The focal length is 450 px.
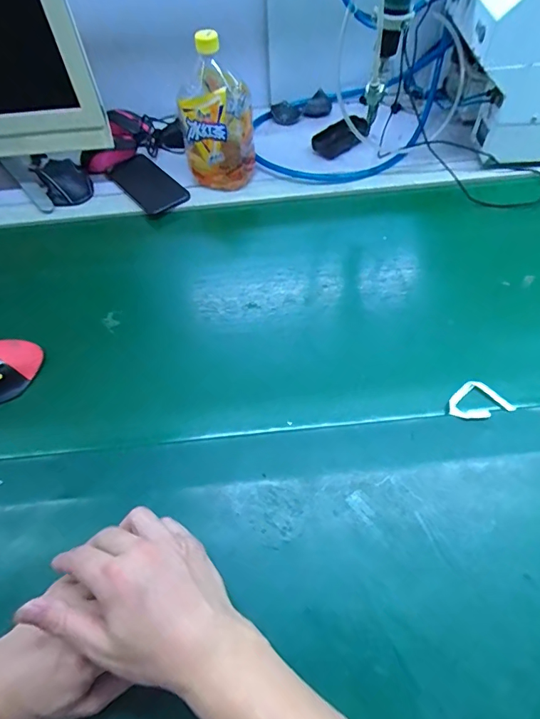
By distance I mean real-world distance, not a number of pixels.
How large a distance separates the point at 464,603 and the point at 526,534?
88 millimetres

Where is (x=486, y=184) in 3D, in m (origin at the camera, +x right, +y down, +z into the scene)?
(0.337, -0.272, 0.694)

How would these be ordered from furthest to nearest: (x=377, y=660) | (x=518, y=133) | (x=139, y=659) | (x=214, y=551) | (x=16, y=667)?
(x=518, y=133) > (x=214, y=551) > (x=377, y=660) > (x=16, y=667) > (x=139, y=659)

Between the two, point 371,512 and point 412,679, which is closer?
point 412,679

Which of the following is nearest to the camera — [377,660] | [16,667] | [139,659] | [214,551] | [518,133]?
[139,659]

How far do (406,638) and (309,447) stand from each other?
0.185m

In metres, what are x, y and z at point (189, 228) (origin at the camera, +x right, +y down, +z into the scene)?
(-0.128, -0.208, 0.709)

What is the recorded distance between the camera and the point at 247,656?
302mm

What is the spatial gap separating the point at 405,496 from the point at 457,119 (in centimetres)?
67.1

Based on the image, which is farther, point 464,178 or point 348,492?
point 464,178

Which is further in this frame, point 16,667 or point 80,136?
point 80,136

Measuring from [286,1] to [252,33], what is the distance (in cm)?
17.0

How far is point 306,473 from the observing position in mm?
449

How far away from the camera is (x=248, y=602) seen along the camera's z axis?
1.300ft

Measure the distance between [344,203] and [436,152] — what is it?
156mm

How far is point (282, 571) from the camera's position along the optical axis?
40.6 cm

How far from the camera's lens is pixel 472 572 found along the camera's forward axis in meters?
0.396

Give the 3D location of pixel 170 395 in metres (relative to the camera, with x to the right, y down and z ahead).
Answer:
(-0.165, 0.060, 0.740)

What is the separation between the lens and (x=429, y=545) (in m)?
0.407

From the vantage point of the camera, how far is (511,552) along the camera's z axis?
1.326ft

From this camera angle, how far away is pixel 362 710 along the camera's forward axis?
1.135 feet

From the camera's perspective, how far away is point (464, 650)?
1.199 feet

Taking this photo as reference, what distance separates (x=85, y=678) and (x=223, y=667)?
0.352ft
